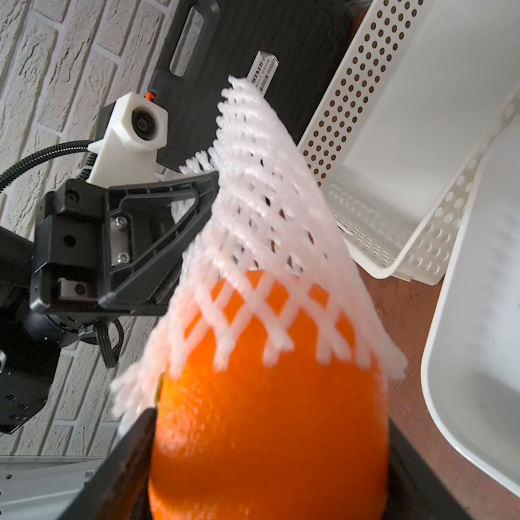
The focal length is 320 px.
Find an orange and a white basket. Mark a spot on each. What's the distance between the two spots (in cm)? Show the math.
Orange: pixel (271, 459), depth ≈ 6.5 cm
White basket: pixel (479, 39), depth ≈ 36.2 cm
Gap in the image plane ≈ 34.7 cm
Depth gap = 36.2 − 6.5 = 29.7 cm
Distance = √(gap in the image plane² + depth gap²) = √(34.7² + 29.7²) = 45.7 cm
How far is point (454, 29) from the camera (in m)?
0.394
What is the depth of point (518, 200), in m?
0.266
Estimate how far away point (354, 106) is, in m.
0.470
